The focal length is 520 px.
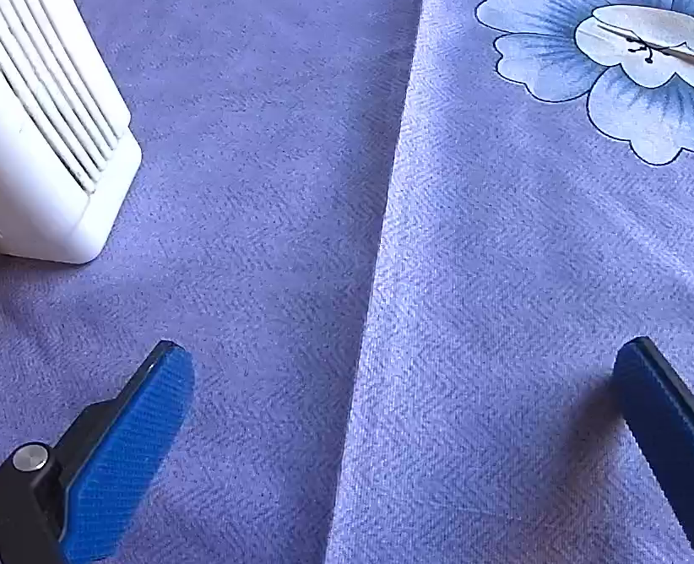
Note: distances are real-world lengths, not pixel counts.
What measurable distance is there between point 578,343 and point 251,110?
0.427 feet

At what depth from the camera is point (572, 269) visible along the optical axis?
0.411ft

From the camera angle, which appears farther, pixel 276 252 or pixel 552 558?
pixel 276 252

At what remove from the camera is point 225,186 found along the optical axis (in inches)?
6.23

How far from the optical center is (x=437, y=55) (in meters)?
0.173

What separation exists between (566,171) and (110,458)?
137mm

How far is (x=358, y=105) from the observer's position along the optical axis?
0.546 ft

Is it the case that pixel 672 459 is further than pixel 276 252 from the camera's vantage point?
No

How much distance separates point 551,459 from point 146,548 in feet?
0.317

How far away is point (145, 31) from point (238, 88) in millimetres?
83

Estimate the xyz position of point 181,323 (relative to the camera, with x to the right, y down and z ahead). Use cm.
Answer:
(-4.5, 1.2, 13.7)

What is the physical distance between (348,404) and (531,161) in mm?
87

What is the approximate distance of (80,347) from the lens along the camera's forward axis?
0.138 metres

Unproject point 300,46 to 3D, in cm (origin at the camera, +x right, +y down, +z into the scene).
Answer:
(-1.9, -9.1, 18.9)

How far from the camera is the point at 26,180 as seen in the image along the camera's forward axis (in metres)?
0.116

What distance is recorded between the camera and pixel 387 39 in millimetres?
182

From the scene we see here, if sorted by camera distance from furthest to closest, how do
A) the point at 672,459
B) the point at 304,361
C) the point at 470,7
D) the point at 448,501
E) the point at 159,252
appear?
1. the point at 470,7
2. the point at 159,252
3. the point at 304,361
4. the point at 448,501
5. the point at 672,459

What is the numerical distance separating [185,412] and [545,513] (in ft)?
0.280

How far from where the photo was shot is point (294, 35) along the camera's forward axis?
19.3cm

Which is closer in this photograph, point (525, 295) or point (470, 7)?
point (525, 295)

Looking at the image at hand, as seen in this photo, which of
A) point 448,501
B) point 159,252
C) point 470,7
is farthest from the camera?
point 470,7

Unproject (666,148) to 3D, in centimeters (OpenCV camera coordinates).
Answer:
(10.0, -4.0, 13.7)

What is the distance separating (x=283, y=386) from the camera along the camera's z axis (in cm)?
12.4
